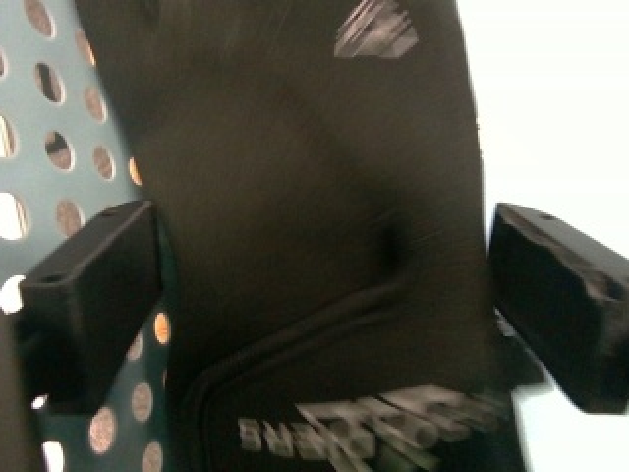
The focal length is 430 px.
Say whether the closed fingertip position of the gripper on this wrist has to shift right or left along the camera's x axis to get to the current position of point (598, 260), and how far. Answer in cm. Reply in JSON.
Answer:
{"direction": "right", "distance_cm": 4.4}

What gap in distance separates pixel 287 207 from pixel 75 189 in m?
0.047

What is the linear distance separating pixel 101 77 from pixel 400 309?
0.288 ft

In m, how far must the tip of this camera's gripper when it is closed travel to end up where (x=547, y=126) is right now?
0.072

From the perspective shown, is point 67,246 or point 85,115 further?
point 85,115

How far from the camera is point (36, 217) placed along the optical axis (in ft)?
0.261

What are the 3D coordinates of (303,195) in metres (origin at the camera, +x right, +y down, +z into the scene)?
(-0.002, -0.009, 0.091)

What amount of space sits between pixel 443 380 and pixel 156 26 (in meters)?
0.099

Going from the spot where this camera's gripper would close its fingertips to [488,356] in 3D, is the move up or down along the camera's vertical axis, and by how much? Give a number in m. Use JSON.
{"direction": "down", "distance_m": 0.023}

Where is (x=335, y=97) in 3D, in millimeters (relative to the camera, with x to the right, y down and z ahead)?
(4, -29, 89)

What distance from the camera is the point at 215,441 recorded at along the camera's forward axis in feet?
0.303

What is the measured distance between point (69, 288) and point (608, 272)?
85 millimetres

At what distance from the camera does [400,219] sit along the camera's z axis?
9.0cm

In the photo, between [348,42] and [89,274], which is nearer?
[89,274]

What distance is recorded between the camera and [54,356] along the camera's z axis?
63 mm

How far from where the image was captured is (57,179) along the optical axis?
0.087m

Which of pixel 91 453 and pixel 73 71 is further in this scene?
pixel 73 71

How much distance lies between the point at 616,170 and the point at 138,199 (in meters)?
0.130

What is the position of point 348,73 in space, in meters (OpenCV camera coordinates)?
(0.007, -0.034, 0.089)

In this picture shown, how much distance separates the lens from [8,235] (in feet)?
0.241

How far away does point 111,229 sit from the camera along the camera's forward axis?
78 millimetres

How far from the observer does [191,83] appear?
0.093 meters

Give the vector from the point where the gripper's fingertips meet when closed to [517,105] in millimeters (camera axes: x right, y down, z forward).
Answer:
(54, -40, 14)

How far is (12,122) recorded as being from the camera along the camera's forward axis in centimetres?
7.8

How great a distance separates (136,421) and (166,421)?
0.010 m
